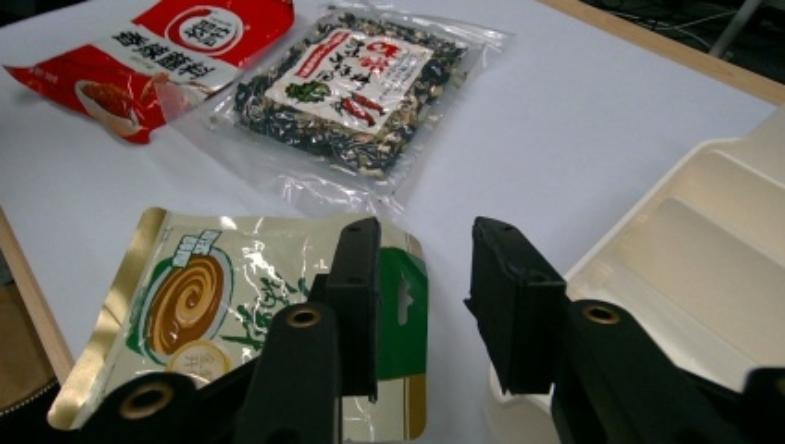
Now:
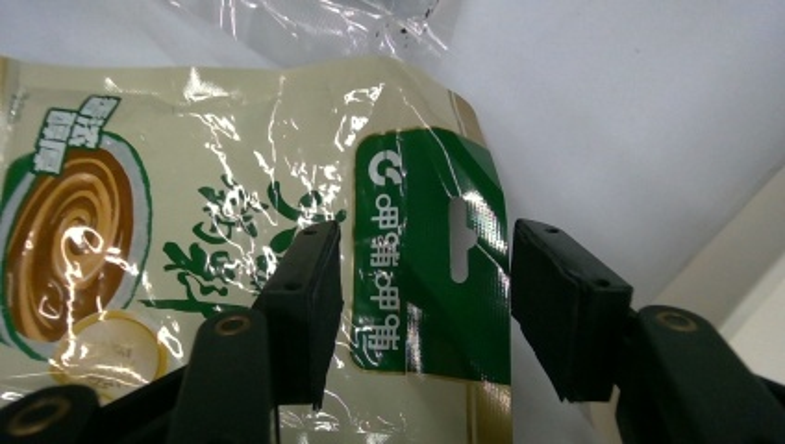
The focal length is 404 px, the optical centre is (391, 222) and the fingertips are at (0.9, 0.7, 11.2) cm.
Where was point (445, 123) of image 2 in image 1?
[399, 245]
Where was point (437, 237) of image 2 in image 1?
[392, 300]
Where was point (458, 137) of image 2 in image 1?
[406, 253]
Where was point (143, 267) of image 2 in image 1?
[224, 317]
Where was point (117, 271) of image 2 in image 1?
[210, 318]
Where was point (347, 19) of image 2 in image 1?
[350, 194]
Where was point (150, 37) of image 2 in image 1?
[240, 202]
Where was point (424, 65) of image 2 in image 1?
[391, 218]
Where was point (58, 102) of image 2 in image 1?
[188, 232]
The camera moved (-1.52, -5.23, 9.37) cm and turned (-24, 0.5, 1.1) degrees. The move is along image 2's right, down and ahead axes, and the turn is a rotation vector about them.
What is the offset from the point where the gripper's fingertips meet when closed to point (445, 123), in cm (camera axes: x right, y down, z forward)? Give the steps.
Same point in image 1: (399, 245)
Lens distortion: small
Corrected for the turn = (399, 245) rotated by (24, -0.5, -1.1) degrees = (395, 69)
Parallax in y = 69 - 123 = -54 px
Pixels from centre = 69 - 222 = -153 px
Depth = (focal length · move down - pixels from centre · move ahead) / parallax = (404 · (-5.23) - (-153) · 9.37) / (-54) = (-2112.92 - (-1433.61)) / (-54) = -679.31 / (-54) = 12.6 cm
Right of the camera = (x - centre x) · depth / focal length = (445 - 391) · 12.6 / 404 = 1.7 cm
Down from the camera = (y - centre y) · depth / focal length = (123 - 222) · 12.6 / 404 = -3.1 cm
From the fingertips = (right, down, depth) - fingertips = (1.7, -3.1, 12.6) - (0.9, 0.7, 11.2) = (0.8, -3.8, 1.4) cm
If I closed now, would that point be between the fingertips? no
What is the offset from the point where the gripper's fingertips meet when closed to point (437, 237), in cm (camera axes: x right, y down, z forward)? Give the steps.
Same point in image 1: (392, 300)
Lens distortion: small
Corrected for the turn = (392, 300) rotated by (24, -0.5, -1.1) degrees = (388, 128)
Parallax in y = 128 - 237 = -109 px
Pixels from centre = 128 - 222 = -94 px
Depth = (focal length · move down - pixels from centre · move ahead) / parallax = (404 · (-5.23) - (-94) · 9.37) / (-109) = (-2112.92 - (-880.78)) / (-109) = -1232.14 / (-109) = 11.3 cm
Right of the camera = (x - centre x) · depth / focal length = (437 - 391) · 11.3 / 404 = 1.3 cm
Down from the camera = (y - centre y) · depth / focal length = (237 - 222) · 11.3 / 404 = 0.4 cm
From the fingertips = (right, down, depth) - fingertips = (1.3, 0.4, 11.3) - (0.9, 0.7, 11.2) = (0.4, -0.3, 0.1) cm
If I closed now, would that point be between the fingertips? yes
